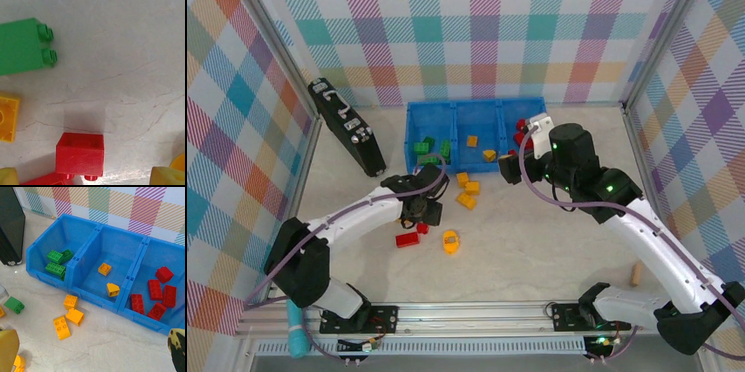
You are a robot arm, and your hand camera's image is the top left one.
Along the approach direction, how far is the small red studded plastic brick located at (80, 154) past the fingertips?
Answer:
4.4 cm.
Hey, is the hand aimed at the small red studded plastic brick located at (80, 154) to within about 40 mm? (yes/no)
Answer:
Yes.
